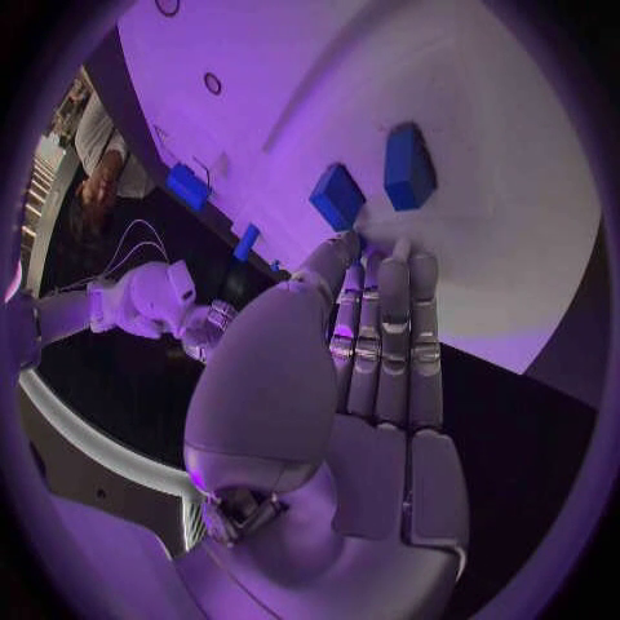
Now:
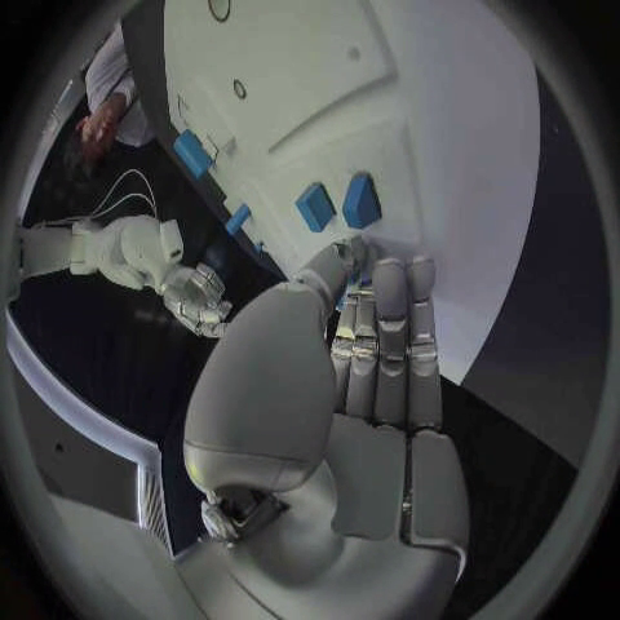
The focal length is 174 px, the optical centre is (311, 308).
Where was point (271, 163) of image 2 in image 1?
[271, 162]
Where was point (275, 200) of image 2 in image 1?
[284, 208]
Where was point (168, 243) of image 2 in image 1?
[178, 285]
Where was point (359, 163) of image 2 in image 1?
[395, 112]
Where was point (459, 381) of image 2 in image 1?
[520, 371]
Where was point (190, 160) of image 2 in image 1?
[187, 194]
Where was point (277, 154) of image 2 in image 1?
[274, 147]
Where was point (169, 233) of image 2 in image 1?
[178, 274]
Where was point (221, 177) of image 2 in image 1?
[223, 202]
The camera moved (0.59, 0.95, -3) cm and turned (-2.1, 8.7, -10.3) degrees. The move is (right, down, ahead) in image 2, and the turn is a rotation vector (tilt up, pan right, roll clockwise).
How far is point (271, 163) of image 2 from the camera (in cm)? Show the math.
Same point in image 1: (271, 162)
Lens distortion: too large to triangulate
Estimated depth ≈ 11.7 cm
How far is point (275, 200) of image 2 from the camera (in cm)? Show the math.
Same point in image 1: (284, 208)
Lens distortion: too large to triangulate
Estimated depth ≈ 16.0 cm
